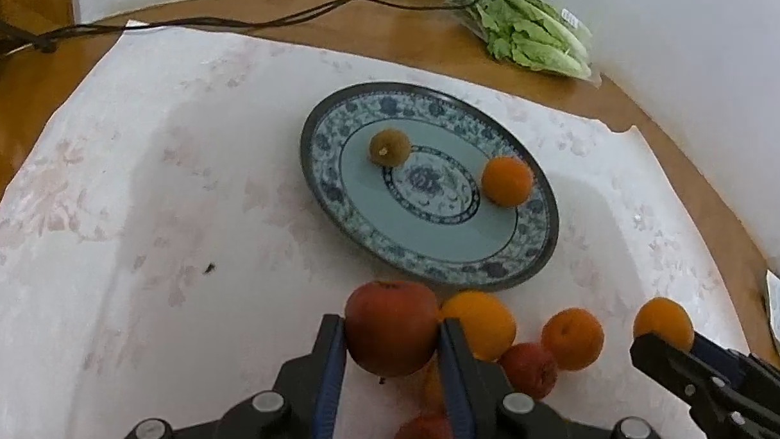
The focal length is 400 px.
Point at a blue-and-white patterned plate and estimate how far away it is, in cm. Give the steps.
Pixel: (420, 215)
Edges: (306, 121), (554, 248)
Size in pixels = sqrt((554 - 306)^2 + (248 - 121)^2) = 279 px
True size: about 17.3 cm
Depth = focal length * true size / size in pixels = 400 * 17.3 / 279 = 24.8 cm
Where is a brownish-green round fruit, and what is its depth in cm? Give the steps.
Pixel: (391, 146)
Edges: (369, 147), (410, 147)
Size in pixels = 410 - 369 = 41 px
True size: about 2.6 cm
Depth = focal length * true size / size in pixels = 400 * 2.6 / 41 = 25.4 cm
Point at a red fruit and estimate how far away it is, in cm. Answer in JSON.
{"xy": [530, 366], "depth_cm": 16.6}
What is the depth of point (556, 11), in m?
0.472
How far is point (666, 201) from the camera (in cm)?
35.9
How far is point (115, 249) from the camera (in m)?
0.162
